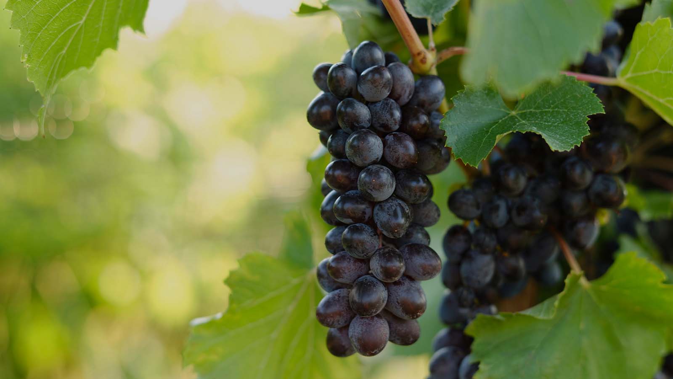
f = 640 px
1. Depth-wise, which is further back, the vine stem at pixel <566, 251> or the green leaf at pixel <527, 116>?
vine stem
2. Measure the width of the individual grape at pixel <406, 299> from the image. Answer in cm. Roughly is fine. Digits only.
2
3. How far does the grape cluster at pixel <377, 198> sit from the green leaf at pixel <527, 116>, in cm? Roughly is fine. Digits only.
9
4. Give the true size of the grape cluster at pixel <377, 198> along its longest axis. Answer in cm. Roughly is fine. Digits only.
14
